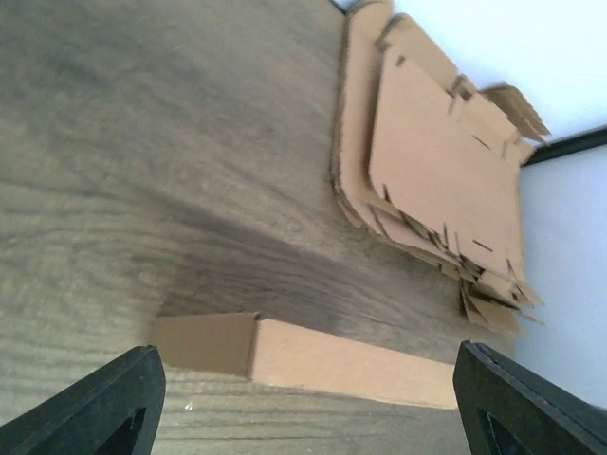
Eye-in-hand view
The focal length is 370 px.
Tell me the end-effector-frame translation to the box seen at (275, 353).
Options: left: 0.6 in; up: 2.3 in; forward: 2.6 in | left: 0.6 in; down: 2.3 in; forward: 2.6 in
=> left: 0.6 in; down: 2.3 in; forward: 2.6 in
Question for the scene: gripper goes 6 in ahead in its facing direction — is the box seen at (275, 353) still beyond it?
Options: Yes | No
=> No
